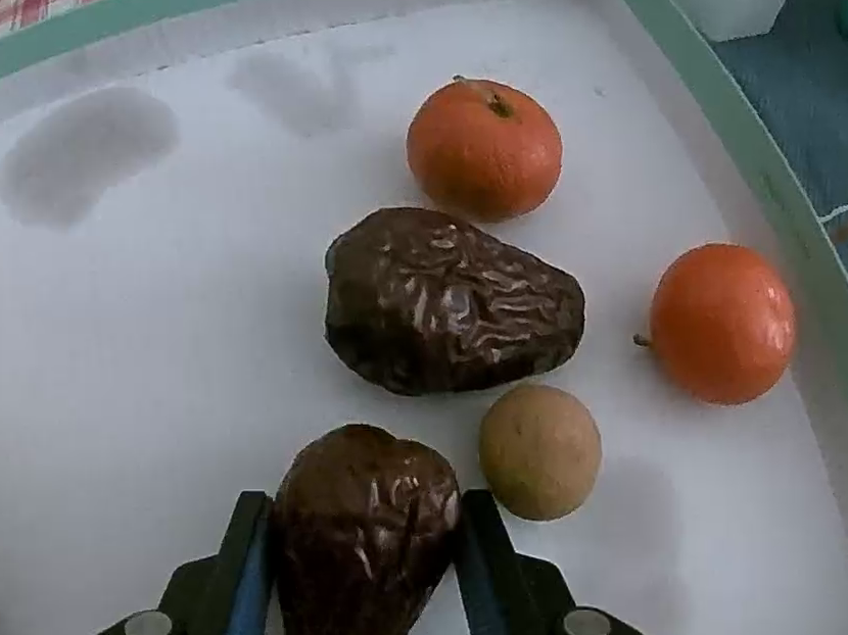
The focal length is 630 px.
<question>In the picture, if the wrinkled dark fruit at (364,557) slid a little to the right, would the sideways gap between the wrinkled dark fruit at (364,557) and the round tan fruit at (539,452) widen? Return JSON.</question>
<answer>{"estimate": "no"}</answer>
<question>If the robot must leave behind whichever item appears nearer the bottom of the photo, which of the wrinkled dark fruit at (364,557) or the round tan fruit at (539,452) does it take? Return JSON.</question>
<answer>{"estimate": "the round tan fruit"}</answer>
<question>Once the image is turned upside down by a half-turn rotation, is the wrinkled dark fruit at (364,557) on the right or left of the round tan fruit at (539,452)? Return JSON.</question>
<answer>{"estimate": "right"}</answer>
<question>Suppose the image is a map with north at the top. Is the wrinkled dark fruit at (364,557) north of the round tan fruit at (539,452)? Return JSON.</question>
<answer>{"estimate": "no"}</answer>
